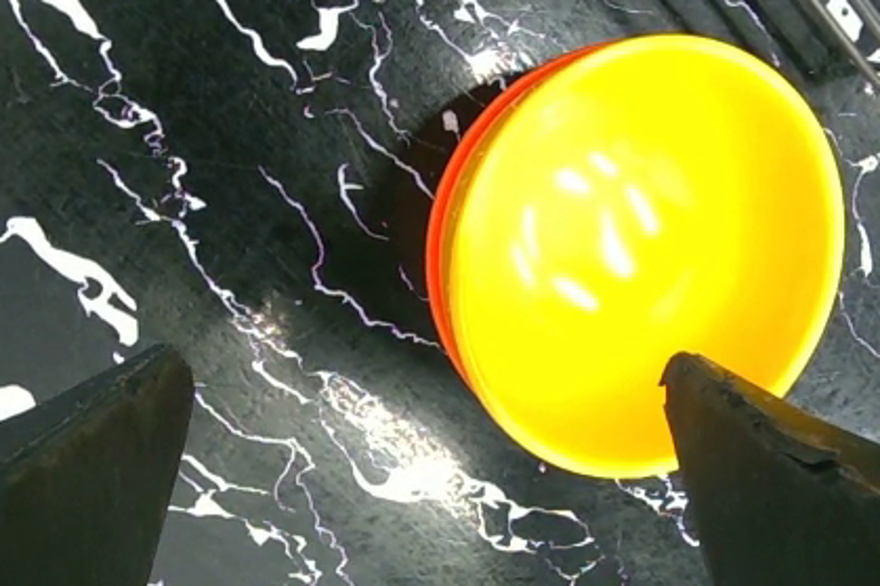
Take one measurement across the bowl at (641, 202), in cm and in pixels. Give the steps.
Actual span ≈ 11.1 cm
Opposite edges: (459, 367), (819, 123)
Span in the image = √((819 − 459)² + (367 − 123)²) = 435 px
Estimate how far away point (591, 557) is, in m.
0.293
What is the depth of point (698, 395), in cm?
13.3
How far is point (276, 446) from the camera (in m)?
0.272
